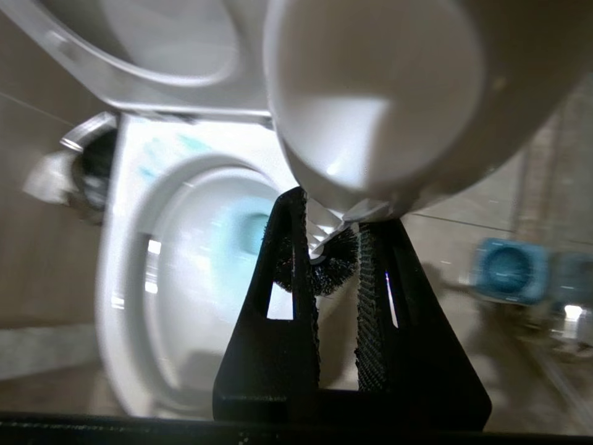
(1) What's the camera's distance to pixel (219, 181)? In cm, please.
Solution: 69.3
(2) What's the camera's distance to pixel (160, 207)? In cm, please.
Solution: 68.5
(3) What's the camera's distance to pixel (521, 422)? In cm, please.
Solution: 78.2
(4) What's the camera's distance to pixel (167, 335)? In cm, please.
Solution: 67.9
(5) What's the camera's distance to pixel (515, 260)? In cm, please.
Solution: 68.6
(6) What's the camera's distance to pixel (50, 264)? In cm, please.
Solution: 92.4
